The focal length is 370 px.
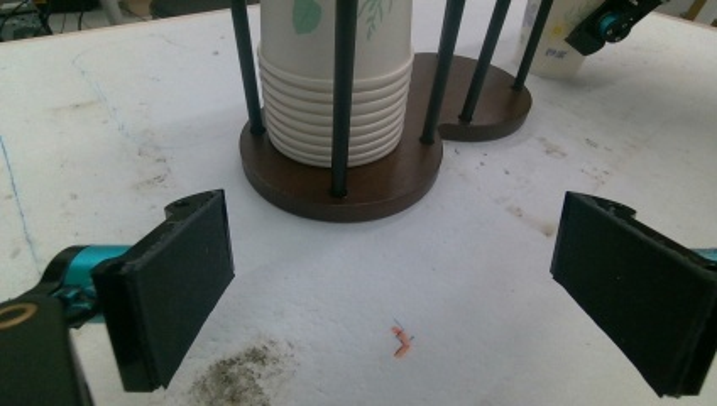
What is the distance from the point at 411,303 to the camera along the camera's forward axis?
13.9 centimetres

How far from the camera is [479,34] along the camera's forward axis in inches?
14.52

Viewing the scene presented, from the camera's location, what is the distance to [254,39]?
0.320 metres

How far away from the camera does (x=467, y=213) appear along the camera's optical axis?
0.177m

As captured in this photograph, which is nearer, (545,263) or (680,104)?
(545,263)

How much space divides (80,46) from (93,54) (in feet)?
0.068

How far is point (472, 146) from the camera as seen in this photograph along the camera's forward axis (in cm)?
22.0

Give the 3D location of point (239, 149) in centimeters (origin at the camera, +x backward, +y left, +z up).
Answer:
(-18.5, 6.0, 2.7)

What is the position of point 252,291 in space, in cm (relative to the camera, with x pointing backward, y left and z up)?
(-13.8, 4.0, -3.3)

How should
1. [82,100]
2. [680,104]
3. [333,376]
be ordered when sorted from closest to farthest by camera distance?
[333,376] → [82,100] → [680,104]

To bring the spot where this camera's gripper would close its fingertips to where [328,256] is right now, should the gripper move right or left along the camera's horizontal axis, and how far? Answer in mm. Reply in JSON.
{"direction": "left", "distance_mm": 22}

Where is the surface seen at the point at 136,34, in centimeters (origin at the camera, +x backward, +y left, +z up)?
(-31.2, 19.1, 14.5)

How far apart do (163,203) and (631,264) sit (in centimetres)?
17.5

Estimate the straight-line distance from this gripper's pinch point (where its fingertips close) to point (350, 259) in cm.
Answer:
4.4

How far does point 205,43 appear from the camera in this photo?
30.8cm

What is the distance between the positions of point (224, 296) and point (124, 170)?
0.323 ft

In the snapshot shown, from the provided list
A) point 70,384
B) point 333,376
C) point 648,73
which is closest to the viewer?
point 70,384

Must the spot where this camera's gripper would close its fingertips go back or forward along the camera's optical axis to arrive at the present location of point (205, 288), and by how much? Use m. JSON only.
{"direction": "back", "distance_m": 0.031}

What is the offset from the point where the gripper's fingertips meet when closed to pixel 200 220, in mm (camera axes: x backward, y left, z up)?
(33, 44, 4)

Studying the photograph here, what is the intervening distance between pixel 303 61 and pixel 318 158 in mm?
45

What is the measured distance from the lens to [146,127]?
21.3 cm

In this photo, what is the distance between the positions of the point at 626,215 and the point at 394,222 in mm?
98

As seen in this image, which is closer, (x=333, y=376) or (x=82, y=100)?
(x=333, y=376)

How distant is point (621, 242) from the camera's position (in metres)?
0.078

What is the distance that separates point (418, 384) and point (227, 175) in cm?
13.2

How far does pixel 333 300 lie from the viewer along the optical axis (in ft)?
0.453

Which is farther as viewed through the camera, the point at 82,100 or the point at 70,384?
the point at 82,100
